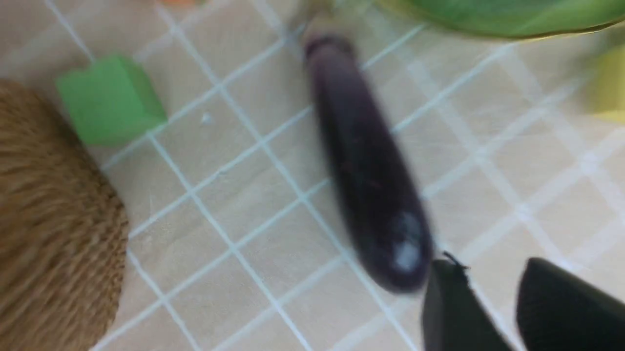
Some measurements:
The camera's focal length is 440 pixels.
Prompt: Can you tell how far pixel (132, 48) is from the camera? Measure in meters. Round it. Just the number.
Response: 0.26

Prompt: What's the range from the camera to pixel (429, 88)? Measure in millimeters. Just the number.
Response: 257

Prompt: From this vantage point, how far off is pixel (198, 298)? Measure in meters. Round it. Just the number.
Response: 0.25

